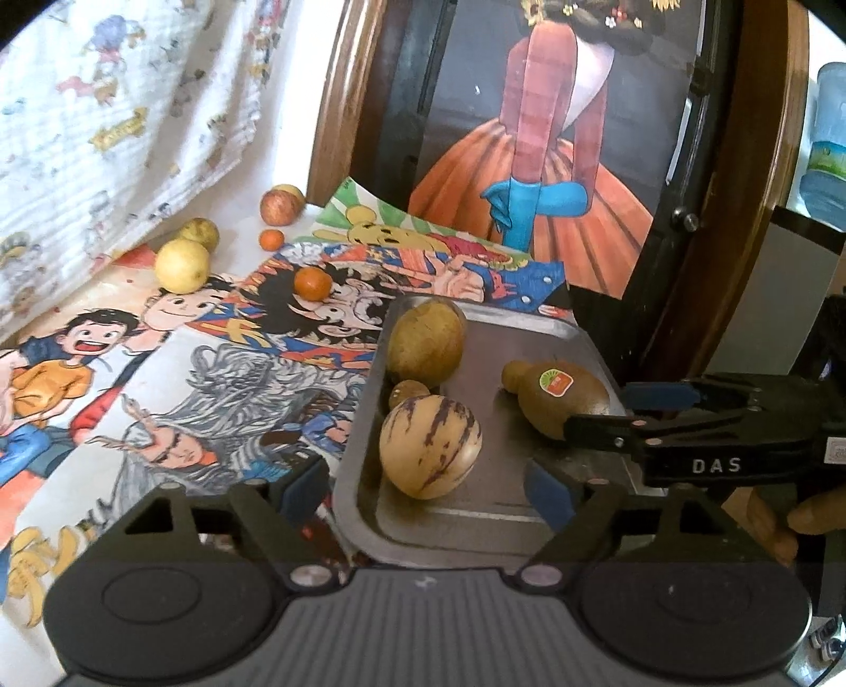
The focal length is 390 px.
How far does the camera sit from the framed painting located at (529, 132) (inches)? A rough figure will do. 30 in.
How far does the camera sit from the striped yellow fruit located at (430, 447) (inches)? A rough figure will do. 7 in.
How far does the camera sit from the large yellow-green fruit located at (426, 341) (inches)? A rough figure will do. 10 in.
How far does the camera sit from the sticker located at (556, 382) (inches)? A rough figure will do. 10 in.
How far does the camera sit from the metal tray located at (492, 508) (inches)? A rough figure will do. 8 in.
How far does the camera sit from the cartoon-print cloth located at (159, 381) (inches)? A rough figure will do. 8 in.
